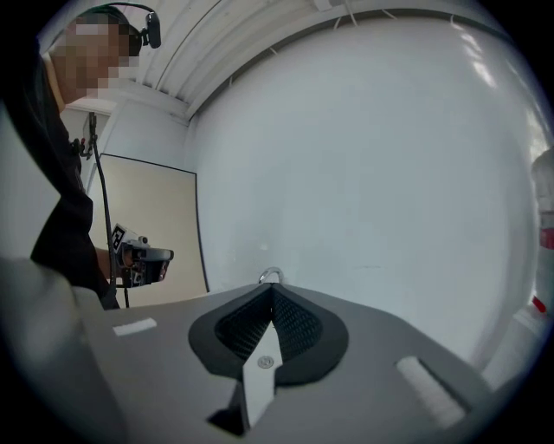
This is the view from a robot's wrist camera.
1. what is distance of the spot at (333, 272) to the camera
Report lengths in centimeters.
47.9
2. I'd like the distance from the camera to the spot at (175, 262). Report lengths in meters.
0.847
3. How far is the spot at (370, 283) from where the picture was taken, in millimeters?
397
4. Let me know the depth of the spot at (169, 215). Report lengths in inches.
35.5
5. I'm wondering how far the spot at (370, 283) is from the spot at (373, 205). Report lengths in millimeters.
290
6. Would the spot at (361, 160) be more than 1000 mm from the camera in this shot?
no
